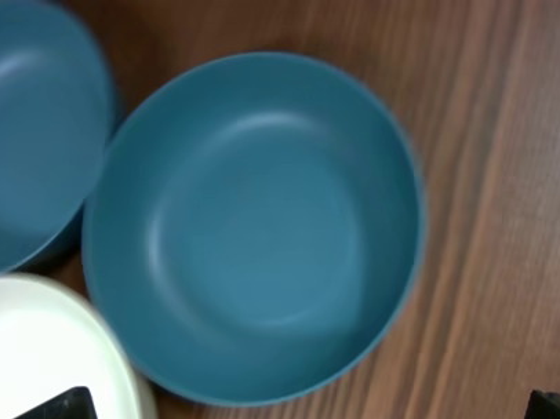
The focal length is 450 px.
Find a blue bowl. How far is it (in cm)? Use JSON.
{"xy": [253, 215], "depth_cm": 29.5}
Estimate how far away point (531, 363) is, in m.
0.249
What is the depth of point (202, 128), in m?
0.297
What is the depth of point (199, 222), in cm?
30.4
